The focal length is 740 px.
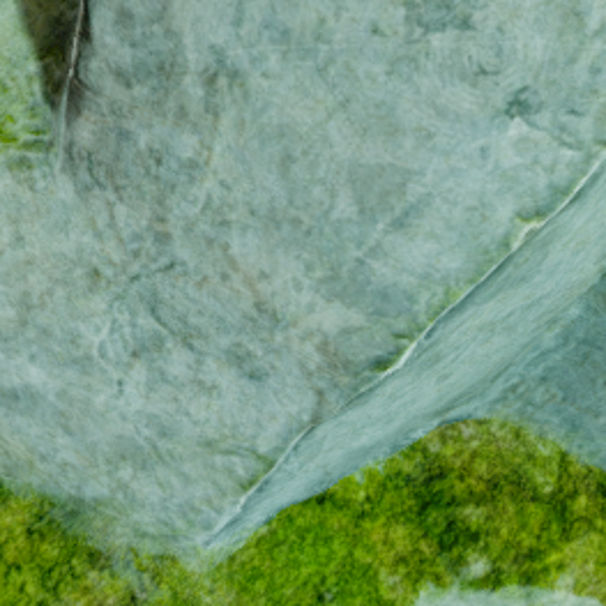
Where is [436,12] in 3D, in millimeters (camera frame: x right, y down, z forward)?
(299, -682, 1924)

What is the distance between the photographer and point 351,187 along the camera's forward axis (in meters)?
2.17

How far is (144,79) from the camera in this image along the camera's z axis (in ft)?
7.34

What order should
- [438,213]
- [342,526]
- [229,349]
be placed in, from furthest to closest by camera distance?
[342,526] > [229,349] > [438,213]

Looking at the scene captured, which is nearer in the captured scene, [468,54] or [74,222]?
[468,54]

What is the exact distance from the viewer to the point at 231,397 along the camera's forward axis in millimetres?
2644

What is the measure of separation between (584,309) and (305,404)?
1413 millimetres

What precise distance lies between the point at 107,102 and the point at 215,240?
1.80ft

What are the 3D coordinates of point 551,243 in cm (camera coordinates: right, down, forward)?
(71, -16, 234)

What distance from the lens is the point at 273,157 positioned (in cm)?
220

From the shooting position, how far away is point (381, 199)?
7.07ft

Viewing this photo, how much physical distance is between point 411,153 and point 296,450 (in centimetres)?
116

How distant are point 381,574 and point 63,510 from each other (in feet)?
4.68

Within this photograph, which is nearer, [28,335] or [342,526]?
[28,335]

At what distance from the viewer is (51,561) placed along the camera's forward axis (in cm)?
298

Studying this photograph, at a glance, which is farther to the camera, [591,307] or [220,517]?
[591,307]

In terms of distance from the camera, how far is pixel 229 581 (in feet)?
9.75

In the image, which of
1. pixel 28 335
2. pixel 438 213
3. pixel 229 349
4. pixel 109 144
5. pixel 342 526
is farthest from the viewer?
pixel 342 526

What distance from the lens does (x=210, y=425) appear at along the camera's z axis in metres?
2.72

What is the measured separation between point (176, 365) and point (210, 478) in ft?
1.56

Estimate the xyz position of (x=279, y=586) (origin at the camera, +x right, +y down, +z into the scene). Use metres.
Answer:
(-0.10, 1.19, 3.00)

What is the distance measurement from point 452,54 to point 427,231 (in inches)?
18.1

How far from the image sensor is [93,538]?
301cm
